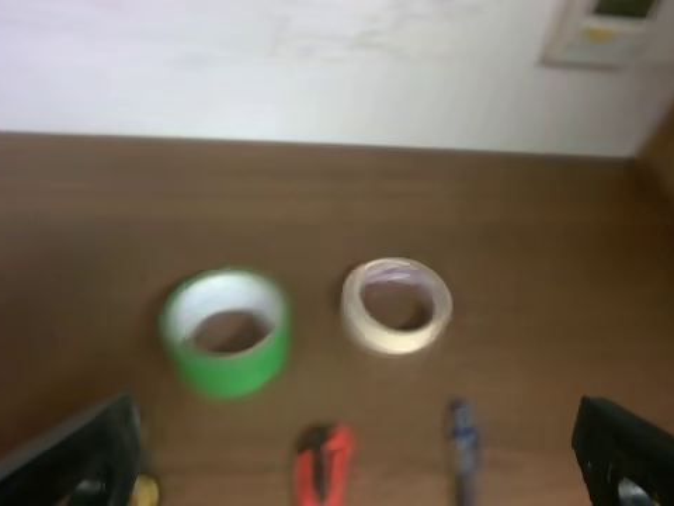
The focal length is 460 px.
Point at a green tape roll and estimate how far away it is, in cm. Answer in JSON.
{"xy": [226, 374], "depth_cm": 32.9}
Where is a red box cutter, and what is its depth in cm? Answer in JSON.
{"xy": [326, 443], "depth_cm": 33.0}
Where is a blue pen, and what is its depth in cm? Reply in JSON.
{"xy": [464, 430], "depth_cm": 35.7}
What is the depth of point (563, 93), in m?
0.599
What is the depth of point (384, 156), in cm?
60.4
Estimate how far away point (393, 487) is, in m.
0.325
